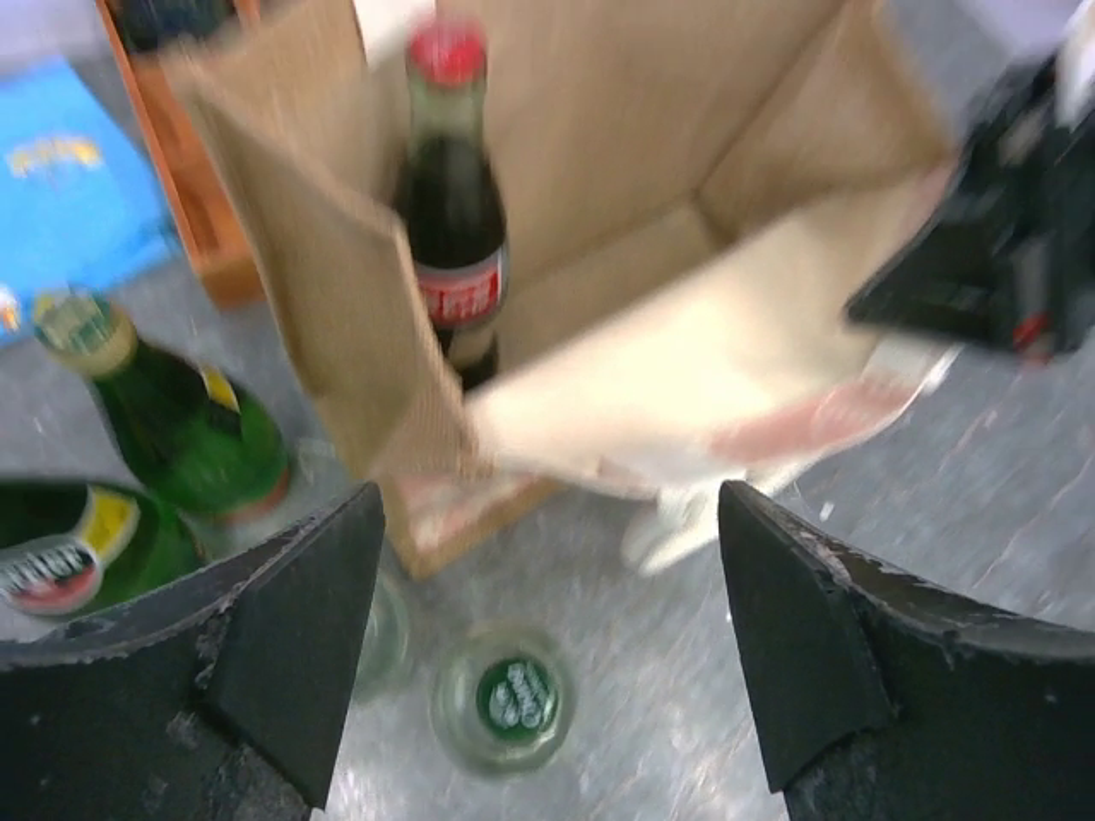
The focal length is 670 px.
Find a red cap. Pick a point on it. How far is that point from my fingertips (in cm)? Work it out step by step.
Where the fingertips would meet: at (547, 495), depth ≈ 14.9 cm
Red cap: at (447, 50), depth ≈ 22.2 cm
Ahead = object depth - fingertip depth = 22.2 - 14.9 = 7.3 cm
Right of the fingertips ≈ -3.5 cm
Down from the fingertips ≈ -14.0 cm
Straight-line distance = √(ahead² + right² + down²) = √(7.3² + (-3.5)² + (-14.0)²) = 16.2 cm
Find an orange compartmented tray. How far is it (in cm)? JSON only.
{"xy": [207, 223], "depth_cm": 45.4}
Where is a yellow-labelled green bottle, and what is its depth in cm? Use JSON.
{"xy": [86, 546], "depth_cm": 26.3}
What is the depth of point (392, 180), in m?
0.282
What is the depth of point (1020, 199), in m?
0.225
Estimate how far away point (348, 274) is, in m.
0.219
